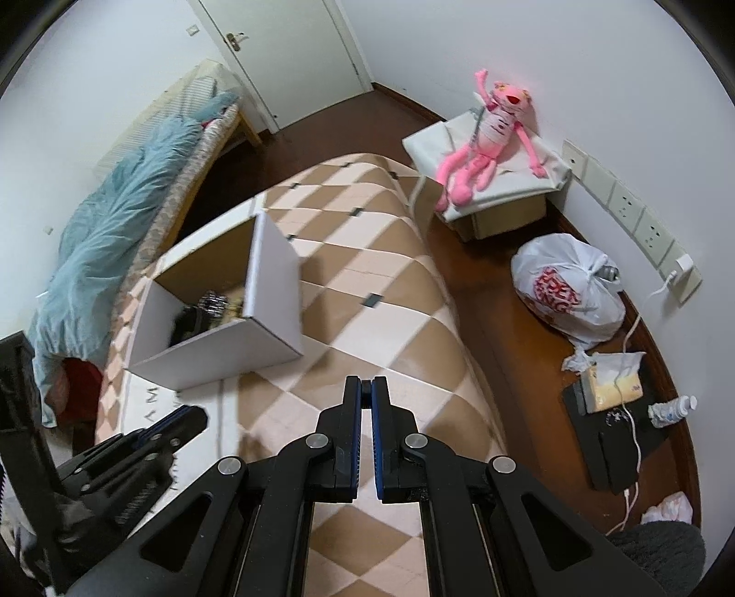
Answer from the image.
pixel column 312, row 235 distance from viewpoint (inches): 12
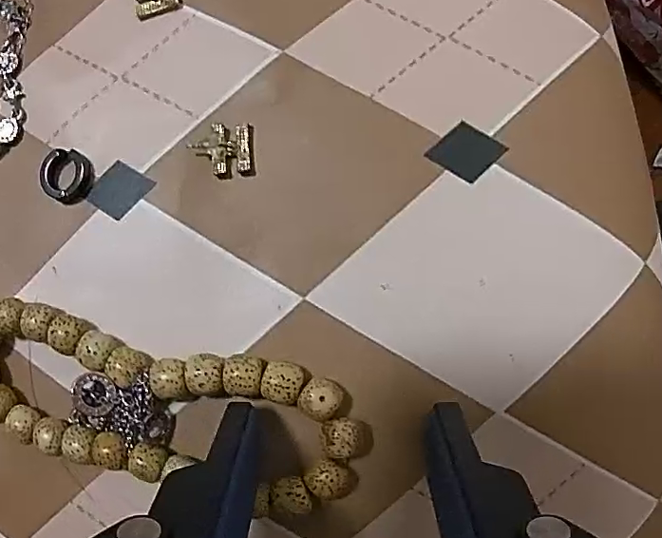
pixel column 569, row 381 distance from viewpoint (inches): 5
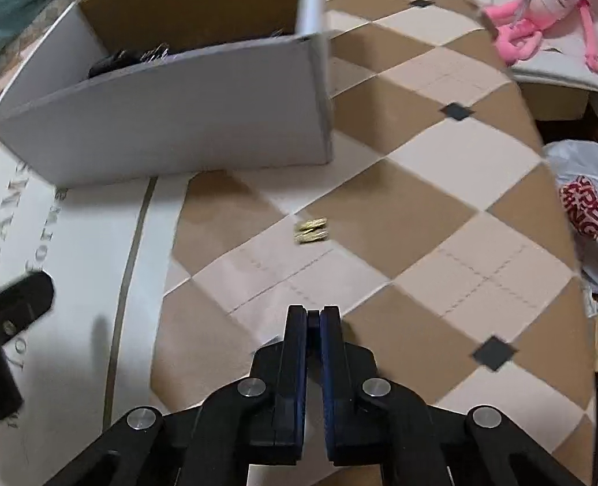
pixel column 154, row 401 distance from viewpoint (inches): 5
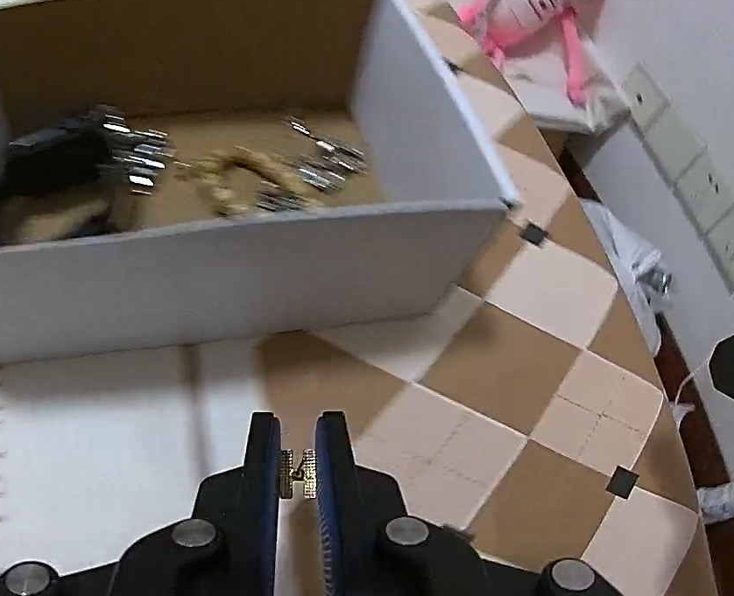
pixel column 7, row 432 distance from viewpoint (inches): 6
